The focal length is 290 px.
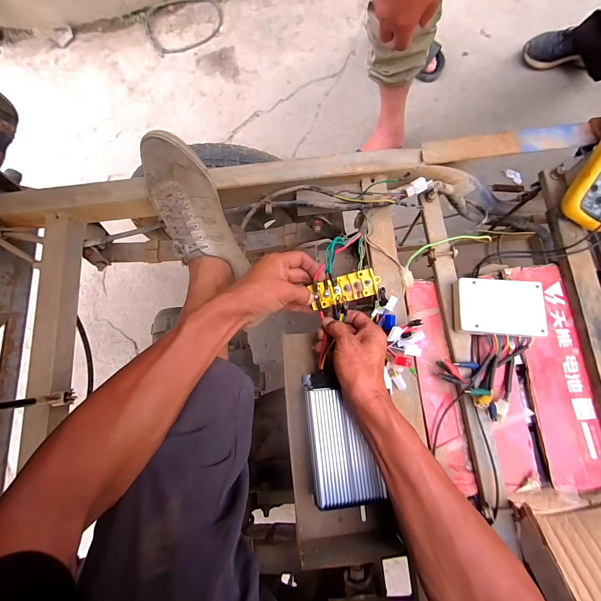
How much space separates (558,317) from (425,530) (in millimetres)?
369

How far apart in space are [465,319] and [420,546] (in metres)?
0.275

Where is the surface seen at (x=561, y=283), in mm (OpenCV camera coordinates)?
(399, -27, 445)

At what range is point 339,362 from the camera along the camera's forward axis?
35.4 centimetres

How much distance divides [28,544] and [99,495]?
0.047 meters

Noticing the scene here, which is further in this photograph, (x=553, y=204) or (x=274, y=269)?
(x=553, y=204)

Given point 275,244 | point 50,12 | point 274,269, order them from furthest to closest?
point 50,12 → point 275,244 → point 274,269

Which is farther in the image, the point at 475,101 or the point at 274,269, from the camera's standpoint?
the point at 475,101

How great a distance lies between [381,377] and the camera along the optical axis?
0.346 metres

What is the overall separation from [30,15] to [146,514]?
5.972 ft

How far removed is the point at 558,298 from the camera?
444 millimetres

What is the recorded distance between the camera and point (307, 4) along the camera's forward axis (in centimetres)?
106.7

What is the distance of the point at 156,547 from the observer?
23.1 cm

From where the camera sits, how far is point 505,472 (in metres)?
0.402

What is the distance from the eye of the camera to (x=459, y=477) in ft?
1.271

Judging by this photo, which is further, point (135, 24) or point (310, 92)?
point (135, 24)

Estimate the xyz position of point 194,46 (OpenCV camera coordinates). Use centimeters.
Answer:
(-39.7, -95.2, 108.9)

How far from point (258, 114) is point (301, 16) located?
425 mm

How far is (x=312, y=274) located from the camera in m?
0.413

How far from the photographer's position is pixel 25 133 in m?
1.051

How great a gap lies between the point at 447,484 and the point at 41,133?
1.556m

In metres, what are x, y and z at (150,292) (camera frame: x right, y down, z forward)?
(-0.503, -0.028, 0.978)

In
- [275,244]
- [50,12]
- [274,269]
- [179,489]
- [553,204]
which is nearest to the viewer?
[179,489]
